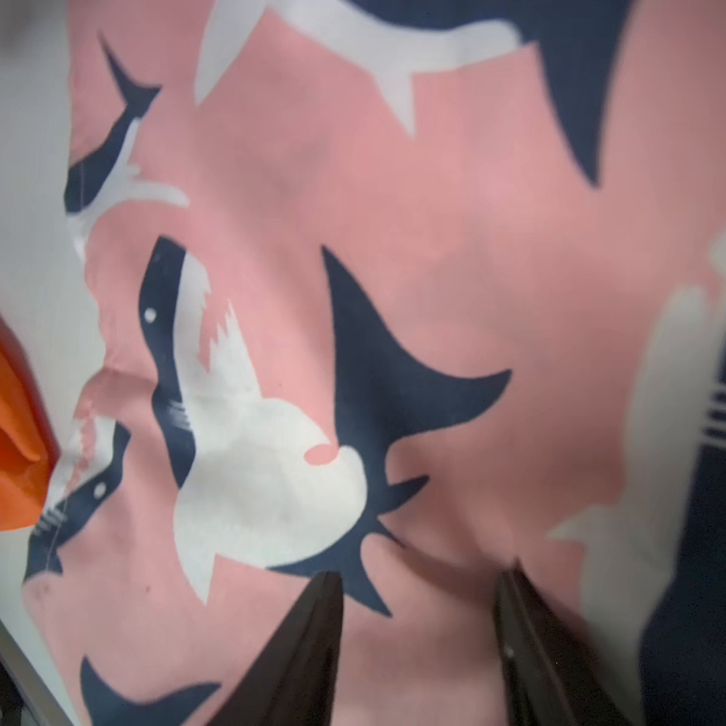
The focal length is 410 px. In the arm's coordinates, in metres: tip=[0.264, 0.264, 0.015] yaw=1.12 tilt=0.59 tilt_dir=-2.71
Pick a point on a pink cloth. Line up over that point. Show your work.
Pink cloth: pixel (463, 252)
Where the gripper would land: (434, 573)
Error right in the picture ≈ 0.008 m
Error up in the picture ≈ 0.073 m
Picture right, in the arm's axes = (cos(yaw), sin(yaw)) = (cos(1.12), sin(1.12)) = (0.436, 0.900)
Picture up, in the arm's axes = (-sin(yaw), cos(yaw)) = (-0.900, 0.436)
Move = error right × picture right + error up × picture up = 0.008 × (0.436, 0.900) + 0.073 × (-0.900, 0.436) = (-0.062, 0.039) m
Target = tip + move = (0.264, 0.264) + (-0.062, 0.039) = (0.202, 0.303) m
Distance to move = √((-0.062)² + 0.039²) = 0.073 m
Lined up before the move (within 0.02 m)? 0.073 ≥ 0.02, so no
